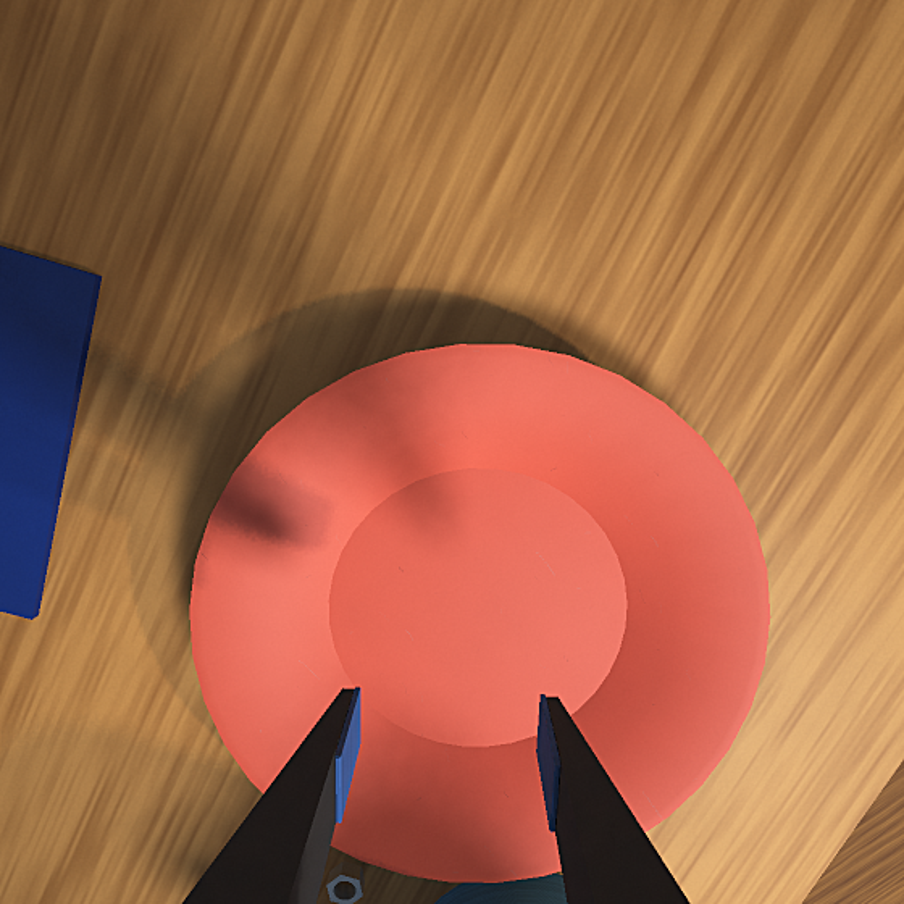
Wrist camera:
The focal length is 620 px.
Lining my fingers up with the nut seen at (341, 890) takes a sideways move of 33 mm left.
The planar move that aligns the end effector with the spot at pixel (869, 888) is 126 mm right and 92 mm down.
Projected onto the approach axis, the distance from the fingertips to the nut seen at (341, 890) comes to 44 mm.
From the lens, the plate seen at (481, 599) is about 166 mm away.
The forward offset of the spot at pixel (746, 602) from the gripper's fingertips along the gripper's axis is 34 mm.
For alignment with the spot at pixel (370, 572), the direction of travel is left.
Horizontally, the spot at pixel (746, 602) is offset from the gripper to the right.
